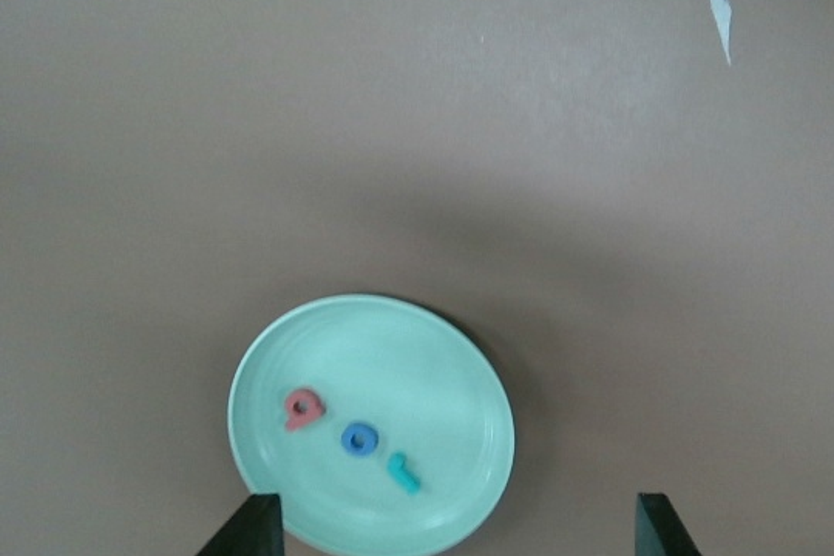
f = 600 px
**Sideways distance, fingertips to the green plate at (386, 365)? Reply in plain English.**
The horizontal offset in the image from the tool tip to the green plate is 0.068 metres left.

**What is the depth value of the green plate? Reply in plain English.**
Relative to the camera, the green plate sits at a depth of 0.418 metres.

